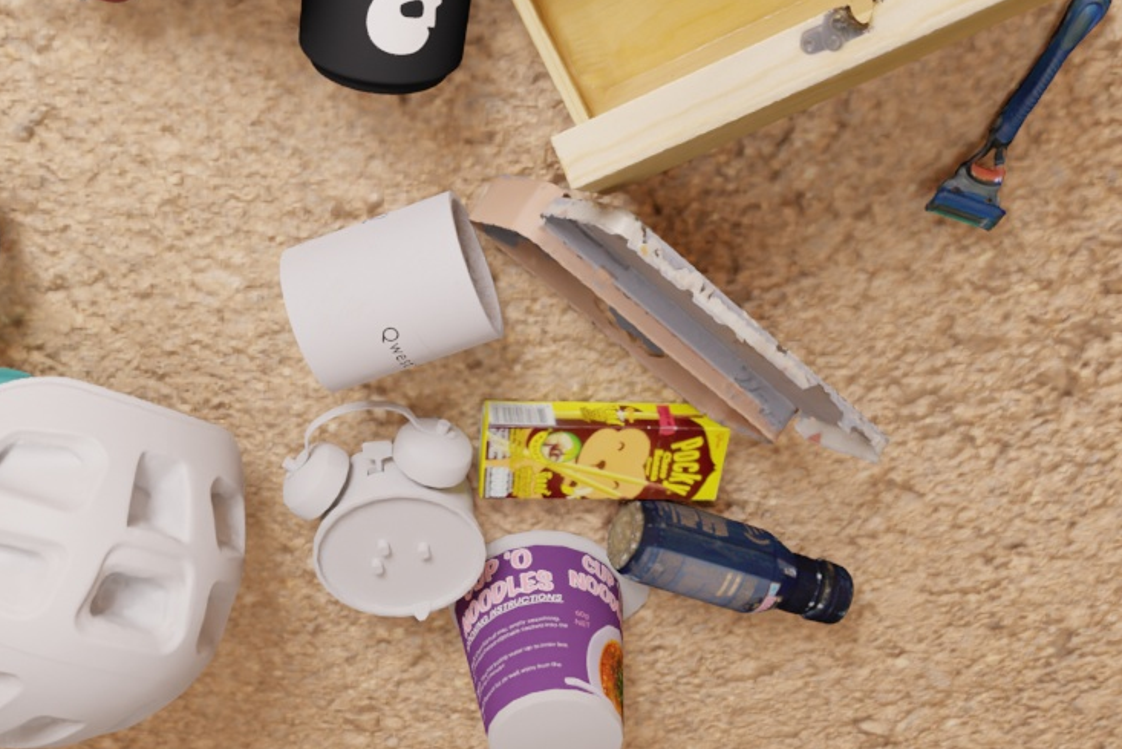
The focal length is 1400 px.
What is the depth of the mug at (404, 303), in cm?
77.5
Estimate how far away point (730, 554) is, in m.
0.872
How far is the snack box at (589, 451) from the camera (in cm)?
86.3
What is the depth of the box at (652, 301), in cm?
74.0
